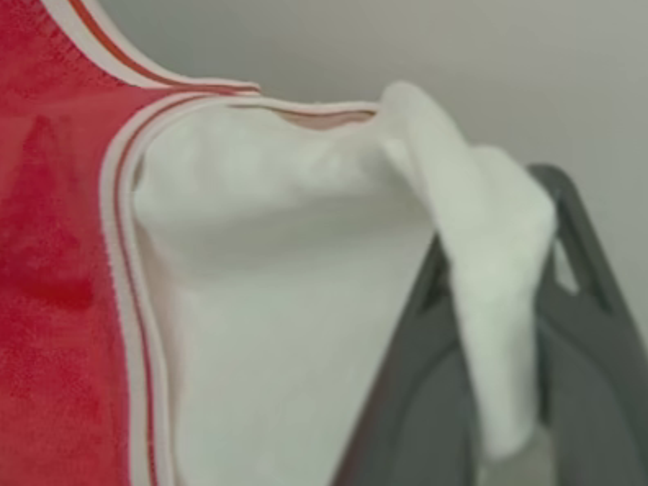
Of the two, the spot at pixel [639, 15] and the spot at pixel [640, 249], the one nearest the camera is the spot at pixel [639, 15].
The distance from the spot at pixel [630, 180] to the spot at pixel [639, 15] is 3.4 in.
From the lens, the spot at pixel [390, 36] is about 14.8 in away.
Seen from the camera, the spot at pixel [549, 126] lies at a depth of 14.2 in.
